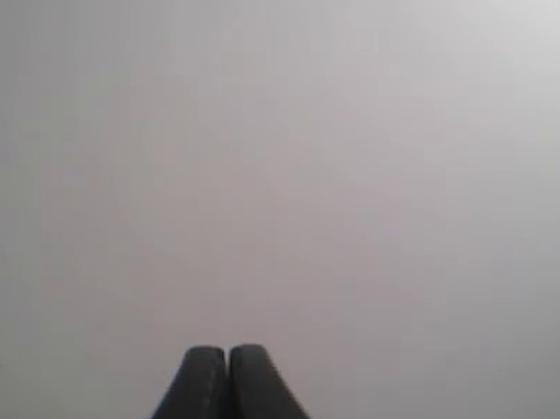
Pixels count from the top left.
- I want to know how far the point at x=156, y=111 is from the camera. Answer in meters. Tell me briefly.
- I'd say 0.691m.
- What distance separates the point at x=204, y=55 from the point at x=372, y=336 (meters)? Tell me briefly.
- Estimated: 0.338m.
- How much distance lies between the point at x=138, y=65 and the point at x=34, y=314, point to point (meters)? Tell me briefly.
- roughly 0.280m
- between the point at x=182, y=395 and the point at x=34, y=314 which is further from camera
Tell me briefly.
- the point at x=34, y=314
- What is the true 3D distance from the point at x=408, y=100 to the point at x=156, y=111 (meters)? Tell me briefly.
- Somewhere around 0.253m.
